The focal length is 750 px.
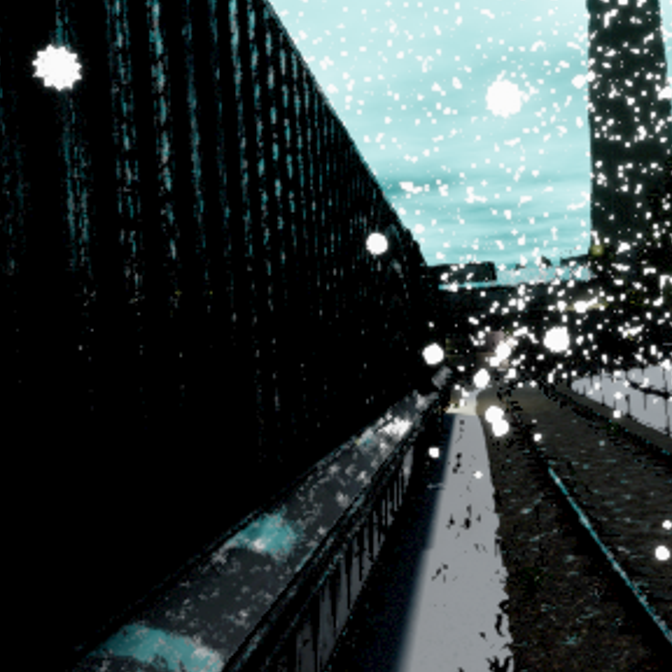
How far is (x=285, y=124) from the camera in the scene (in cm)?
404

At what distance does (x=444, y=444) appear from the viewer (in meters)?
16.9

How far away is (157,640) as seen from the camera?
1901mm

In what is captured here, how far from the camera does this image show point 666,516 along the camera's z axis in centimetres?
888

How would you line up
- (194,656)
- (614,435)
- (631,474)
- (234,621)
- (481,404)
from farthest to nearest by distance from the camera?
(481,404)
(614,435)
(631,474)
(234,621)
(194,656)

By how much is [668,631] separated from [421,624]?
199cm

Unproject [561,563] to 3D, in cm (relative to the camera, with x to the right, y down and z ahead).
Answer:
(233, 235, 740)

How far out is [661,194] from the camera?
76.0 meters

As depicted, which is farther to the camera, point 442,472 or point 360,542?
point 442,472

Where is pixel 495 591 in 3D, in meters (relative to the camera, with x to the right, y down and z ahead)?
(1.56, 2.47, 7.00)

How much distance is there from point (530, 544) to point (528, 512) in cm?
158

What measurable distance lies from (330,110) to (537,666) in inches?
169

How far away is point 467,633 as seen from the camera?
19.4 ft

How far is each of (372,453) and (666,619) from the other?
2636mm

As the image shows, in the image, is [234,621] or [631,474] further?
[631,474]

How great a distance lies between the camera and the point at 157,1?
8.04 ft

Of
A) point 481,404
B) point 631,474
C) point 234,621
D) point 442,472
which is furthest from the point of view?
point 481,404

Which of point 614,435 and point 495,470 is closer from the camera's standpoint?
point 495,470

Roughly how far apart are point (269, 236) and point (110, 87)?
1.63 m

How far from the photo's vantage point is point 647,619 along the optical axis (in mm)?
5408

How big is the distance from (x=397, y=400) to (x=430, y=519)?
2047mm

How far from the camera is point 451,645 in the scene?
5.68m

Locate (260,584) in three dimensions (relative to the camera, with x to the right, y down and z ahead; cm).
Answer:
(-24, 85, 255)
